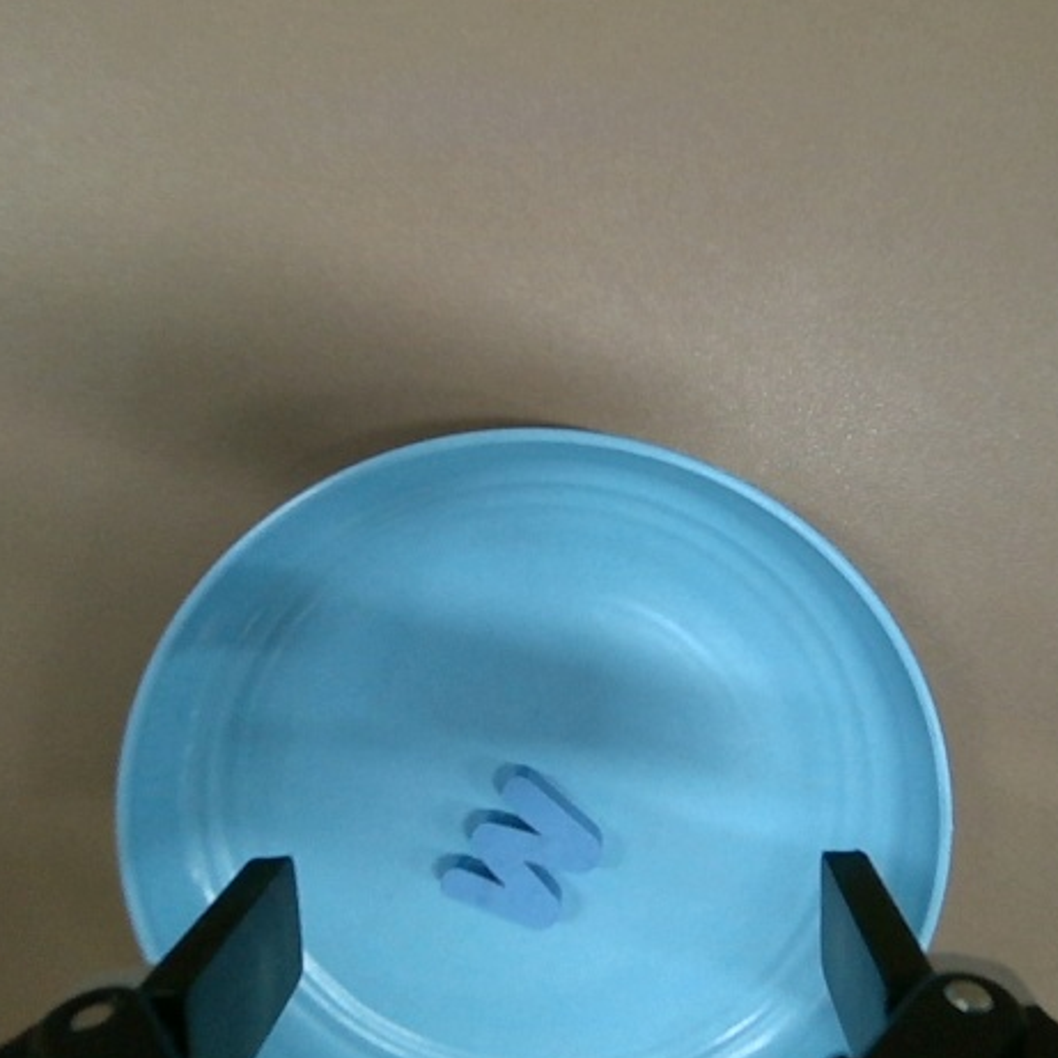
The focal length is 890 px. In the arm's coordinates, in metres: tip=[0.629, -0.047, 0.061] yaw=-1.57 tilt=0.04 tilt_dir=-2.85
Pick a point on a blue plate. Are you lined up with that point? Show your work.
Blue plate: at (577, 607)
Where the gripper would land: (572, 740)
Gap right in the image ≈ 0.002 m
Gap up in the image ≈ 0.034 m
Image right, in the arm's axes = (cos(yaw), sin(yaw)) = (cos(-1.57), sin(-1.57)) = (0.001, -1.000)
Image up, in the arm's axes = (-sin(yaw), cos(yaw)) = (1.000, 0.001)
Move = gap right × image right + gap up × image up = 0.002 × (0.001, -1.000) + 0.034 × (1.000, 0.001) = (0.034, -0.002) m
Goal = tip + move = (0.629, -0.047) + (0.034, -0.002) = (0.663, -0.049) m
Distance to move = √(0.034² + (-0.002)²) = 0.034 m
Lined up (within 0.02 m)? 0.034 ≥ 0.02, so no
